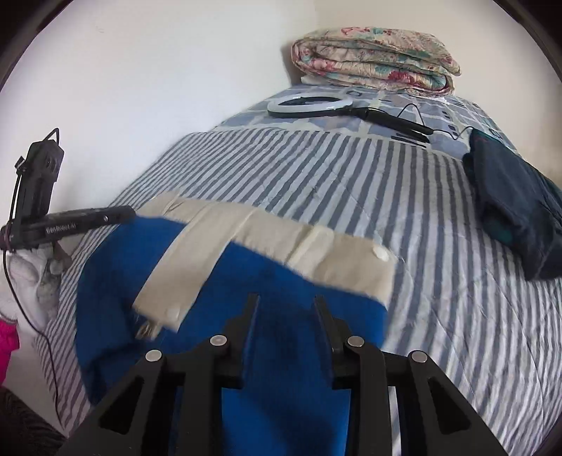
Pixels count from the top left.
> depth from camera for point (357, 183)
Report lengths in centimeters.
29.7 cm
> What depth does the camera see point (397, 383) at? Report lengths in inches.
2.4 in
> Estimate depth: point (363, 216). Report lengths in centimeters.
25.2 cm
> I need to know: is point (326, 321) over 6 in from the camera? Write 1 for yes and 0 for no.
0
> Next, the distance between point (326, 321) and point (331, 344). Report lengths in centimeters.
1.6 cm
